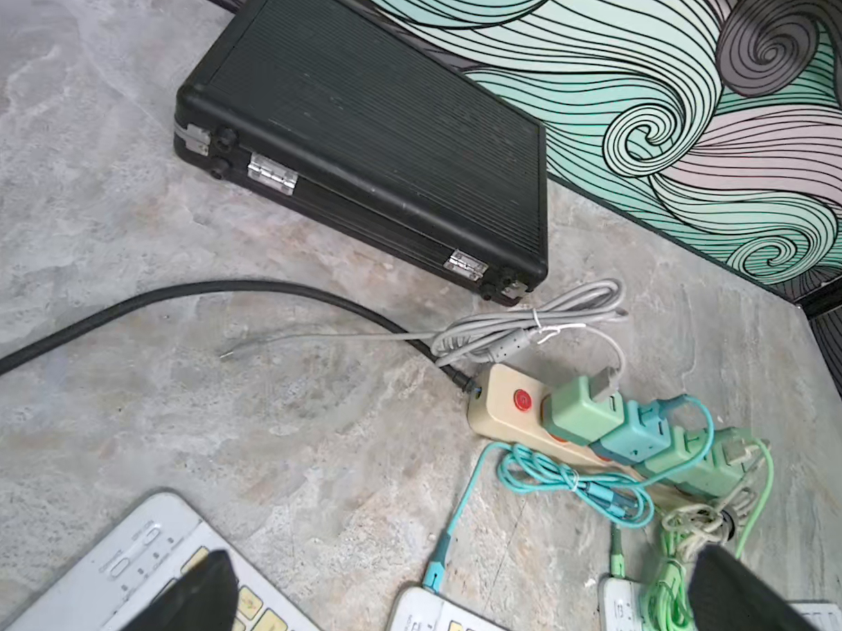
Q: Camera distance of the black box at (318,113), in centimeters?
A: The camera is 35 cm from the black box at (318,113).
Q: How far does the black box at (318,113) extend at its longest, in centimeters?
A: Around 29 cm long.
